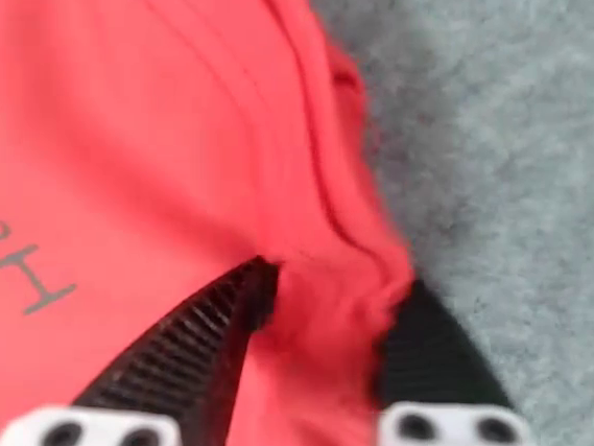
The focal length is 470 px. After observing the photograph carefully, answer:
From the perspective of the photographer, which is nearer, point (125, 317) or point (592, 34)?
point (592, 34)

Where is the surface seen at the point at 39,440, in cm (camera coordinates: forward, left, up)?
(7.3, 3.9, -3.3)

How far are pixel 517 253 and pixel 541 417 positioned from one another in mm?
52

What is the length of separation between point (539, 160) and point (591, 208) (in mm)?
17

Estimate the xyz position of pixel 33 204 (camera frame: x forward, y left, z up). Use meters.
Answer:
(0.120, 0.066, 0.005)

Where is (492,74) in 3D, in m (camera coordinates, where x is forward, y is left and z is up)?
(0.094, -0.039, 0.030)

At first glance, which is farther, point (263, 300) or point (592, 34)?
point (263, 300)

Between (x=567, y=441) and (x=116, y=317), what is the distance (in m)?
0.13

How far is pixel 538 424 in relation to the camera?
0.13 m

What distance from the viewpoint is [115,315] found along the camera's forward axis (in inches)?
5.35

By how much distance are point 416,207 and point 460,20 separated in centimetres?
4.0

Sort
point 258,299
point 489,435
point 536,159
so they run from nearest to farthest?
point 489,435
point 536,159
point 258,299

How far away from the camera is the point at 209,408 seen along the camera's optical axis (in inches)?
3.39

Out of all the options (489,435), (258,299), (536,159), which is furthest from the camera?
(258,299)

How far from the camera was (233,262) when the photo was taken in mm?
131

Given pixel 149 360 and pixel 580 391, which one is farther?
pixel 580 391

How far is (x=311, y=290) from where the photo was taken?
4.73 inches

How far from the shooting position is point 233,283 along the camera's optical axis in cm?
11.9

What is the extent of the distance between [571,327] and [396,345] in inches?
2.01

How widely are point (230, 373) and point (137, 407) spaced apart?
0.02m

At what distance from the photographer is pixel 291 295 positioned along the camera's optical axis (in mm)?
122

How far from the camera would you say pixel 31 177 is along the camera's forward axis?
11.7cm

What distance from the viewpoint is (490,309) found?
11.8 cm
